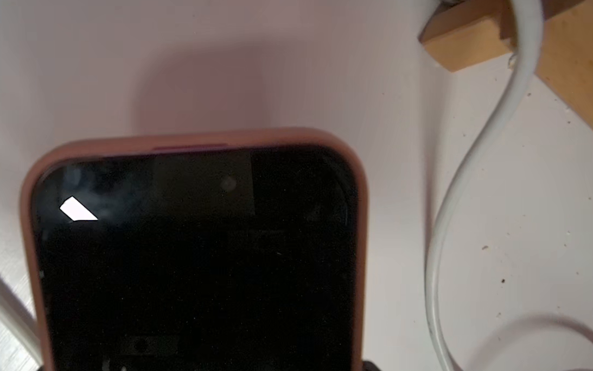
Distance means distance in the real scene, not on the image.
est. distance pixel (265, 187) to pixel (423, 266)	12.9 centimetres
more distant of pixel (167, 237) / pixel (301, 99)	pixel (301, 99)
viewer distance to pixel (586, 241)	22.8 centimetres
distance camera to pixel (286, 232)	7.8 centimetres
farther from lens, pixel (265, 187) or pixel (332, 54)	pixel (332, 54)
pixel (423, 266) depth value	18.5 centimetres
